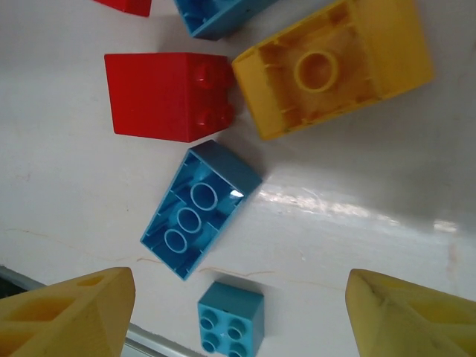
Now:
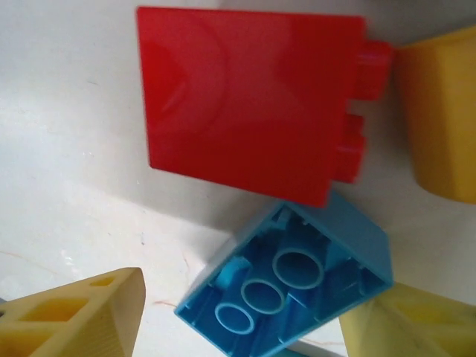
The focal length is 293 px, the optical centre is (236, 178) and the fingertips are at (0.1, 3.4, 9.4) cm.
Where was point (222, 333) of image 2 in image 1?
[169, 254]
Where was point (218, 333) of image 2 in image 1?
[167, 254]
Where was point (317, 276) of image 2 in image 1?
[214, 199]
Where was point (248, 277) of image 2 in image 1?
[180, 207]
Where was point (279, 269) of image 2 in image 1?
[195, 199]
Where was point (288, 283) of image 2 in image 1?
[201, 207]
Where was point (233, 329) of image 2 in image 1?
[176, 249]
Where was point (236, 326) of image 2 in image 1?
[177, 247]
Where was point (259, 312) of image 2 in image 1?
[189, 233]
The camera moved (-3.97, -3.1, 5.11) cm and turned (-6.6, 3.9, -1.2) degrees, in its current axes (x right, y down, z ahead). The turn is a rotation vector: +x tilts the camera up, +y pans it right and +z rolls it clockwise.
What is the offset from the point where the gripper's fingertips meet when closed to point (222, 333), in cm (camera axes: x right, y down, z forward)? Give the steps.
Match in image 1: (169, 254)
Lens distortion: small
Corrected for the turn = (169, 254) rotated by (6.6, -3.9, 1.2) degrees = (148, 218)
Disparity in y = 218 - 333 = -115 px
Pixels from centre = 218 - 178 = 40 px
Depth = (focal length * move down - pixels from centre * move ahead) / disparity = (293 * (-3.1) - 40 * 5.11) / (-115) = (-908.3 - 204.4) / (-115) = -1112.7 / (-115) = 9.7 cm
Right of the camera = (x - centre x) * depth / focal length = (222 - 236) * 9.7 / 293 = -0.5 cm
Down from the camera = (y - centre y) * depth / focal length = (333 - 178) * 9.7 / 293 = 5.1 cm
Offset = (right, down, depth) - fingertips = (-0.5, 5.1, 9.7) - (0.1, 3.4, 9.4) = (-0.6, 1.7, 0.3) cm
Would the fingertips close on that exact spot? maybe
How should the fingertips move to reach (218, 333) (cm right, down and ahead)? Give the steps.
Match in image 1: (167, 254)
Lens distortion: small
Corrected for the turn = (167, 254) rotated by (6.6, -3.9, 1.2) degrees = (146, 218)
Disparity in y = 218 - 333 = -115 px
Pixels from centre = 218 - 178 = 40 px
Depth = (focal length * move down - pixels from centre * move ahead) / disparity = (293 * (-3.1) - 40 * 5.11) / (-115) = (-908.3 - 204.4) / (-115) = -1112.7 / (-115) = 9.7 cm
Right of the camera = (x - centre x) * depth / focal length = (218 - 236) * 9.7 / 293 = -0.6 cm
Down from the camera = (y - centre y) * depth / focal length = (333 - 178) * 9.7 / 293 = 5.1 cm
Offset = (right, down, depth) - fingertips = (-0.6, 5.1, 9.7) - (0.1, 3.4, 9.4) = (-0.7, 1.7, 0.3) cm
Would the fingertips close on that exact spot? maybe
